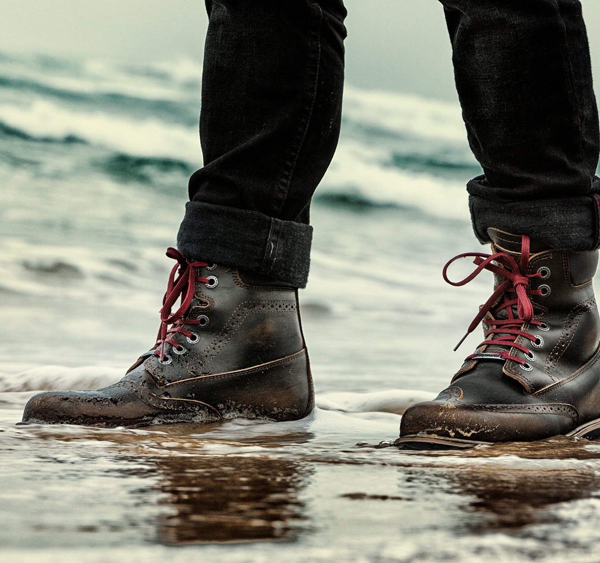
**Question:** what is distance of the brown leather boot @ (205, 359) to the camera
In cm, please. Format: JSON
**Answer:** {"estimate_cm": 99.9}

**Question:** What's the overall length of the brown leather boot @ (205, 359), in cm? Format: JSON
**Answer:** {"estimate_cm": 30.0}

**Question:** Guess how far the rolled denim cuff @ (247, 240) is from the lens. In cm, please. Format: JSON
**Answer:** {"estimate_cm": 99.3}

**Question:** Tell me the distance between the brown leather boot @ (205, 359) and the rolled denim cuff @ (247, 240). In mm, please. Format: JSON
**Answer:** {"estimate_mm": 127}

